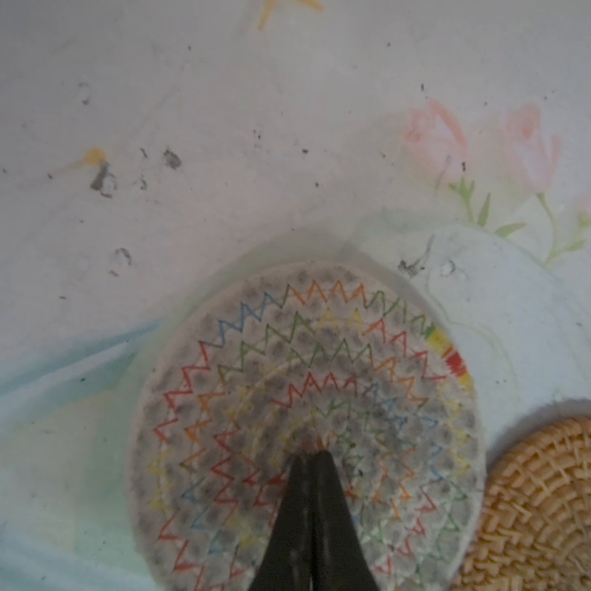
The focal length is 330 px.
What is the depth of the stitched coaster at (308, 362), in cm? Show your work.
Actual size ≈ 10.3 cm
Edge pixels: (134, 427), (481, 425)
Size in pixels = √((481 − 134)² + (427 − 425)²) = 347 px
Depth = focal length × actual size / size in pixels = 330 × 10.3 / 347 = 9.8 cm
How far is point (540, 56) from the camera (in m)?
0.123
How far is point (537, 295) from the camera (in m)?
0.121
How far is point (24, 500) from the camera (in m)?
0.090
